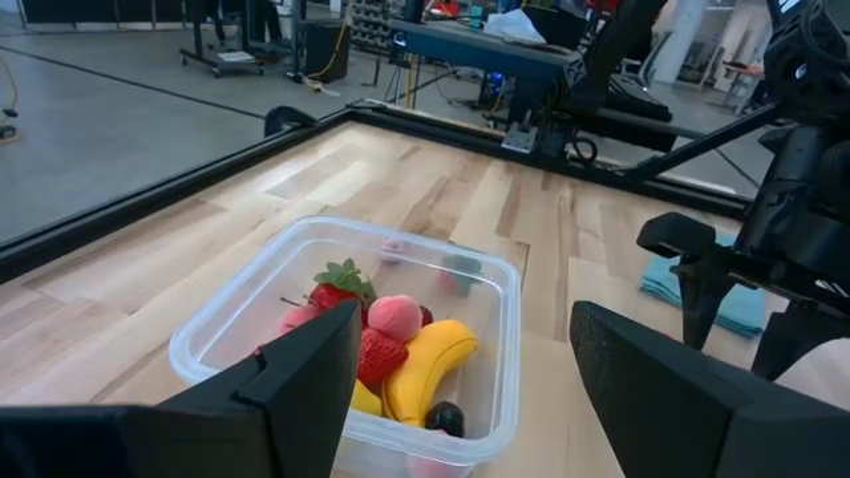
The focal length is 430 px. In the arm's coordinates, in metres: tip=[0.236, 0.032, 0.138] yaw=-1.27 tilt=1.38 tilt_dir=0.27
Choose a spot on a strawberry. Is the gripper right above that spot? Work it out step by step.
Strawberry: at (381, 349)
Spot straight below the gripper: below the picture
Gap right in the picture ≈ -0.020 m
Gap up in the picture ≈ 0.125 m
Picture right, in the arm's axes = (cos(yaw), sin(yaw)) = (cos(-1.27), sin(-1.27)) = (0.296, -0.955)
Picture up, in the arm's axes = (-sin(yaw), cos(yaw)) = (0.955, 0.296)
Move = gap right × picture right + gap up × picture up = -0.020 × (0.296, -0.955) + 0.125 × (0.955, 0.296) = (0.113, 0.056) m
New position = tip + move = (0.236, 0.032) + (0.113, 0.056) = (0.349, 0.088) m
Length of the move = √(0.113² + 0.056²) = 0.126 m
Lined up (within 0.02 m)? 0.126 ≥ 0.02, so no
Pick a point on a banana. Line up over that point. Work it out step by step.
Banana: at (444, 343)
Spot straight below the gripper: below the picture
Gap right in the picture ≈ 0.023 m
Gap up in the picture ≈ 0.142 m
Picture right, in the arm's axes = (cos(yaw), sin(yaw)) = (cos(-1.27), sin(-1.27)) = (0.296, -0.955)
Picture up, in the arm's axes = (-sin(yaw), cos(yaw)) = (0.955, 0.296)
Move = gap right × picture right + gap up × picture up = 0.023 × (0.296, -0.955) + 0.142 × (0.955, 0.296) = (0.142, 0.020) m
New position = tip + move = (0.236, 0.032) + (0.142, 0.020) = (0.378, 0.052) m
Length of the move = √(0.142² + 0.020²) = 0.143 m
Lined up before the move (within 0.02 m)? 0.143 ≥ 0.02, so no
